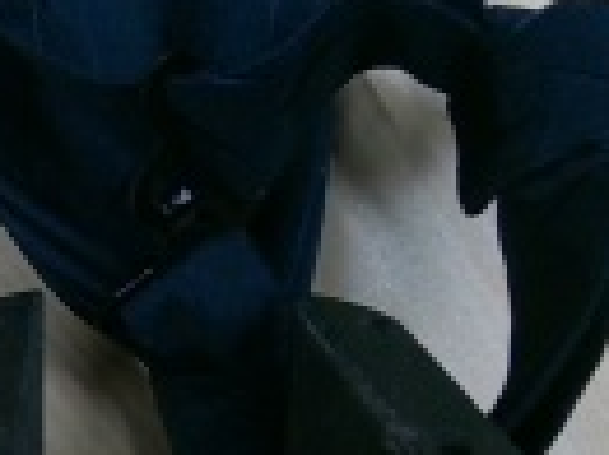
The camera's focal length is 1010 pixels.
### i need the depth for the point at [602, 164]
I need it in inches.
3.8 inches

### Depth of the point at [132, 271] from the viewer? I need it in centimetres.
9.5 centimetres

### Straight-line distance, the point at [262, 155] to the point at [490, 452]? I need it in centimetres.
3.6 centimetres

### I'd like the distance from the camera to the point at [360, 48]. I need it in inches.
4.0 inches

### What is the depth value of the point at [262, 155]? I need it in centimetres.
9.7 centimetres

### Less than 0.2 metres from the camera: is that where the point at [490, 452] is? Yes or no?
Yes

